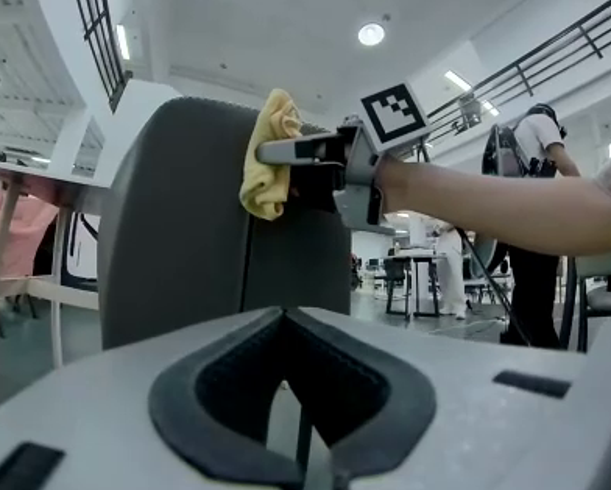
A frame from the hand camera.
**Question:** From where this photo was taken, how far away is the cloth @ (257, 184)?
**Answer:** 25 cm.

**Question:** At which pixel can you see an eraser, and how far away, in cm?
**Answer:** Eraser not found.

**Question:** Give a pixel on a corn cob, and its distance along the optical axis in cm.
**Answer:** Corn cob not visible.

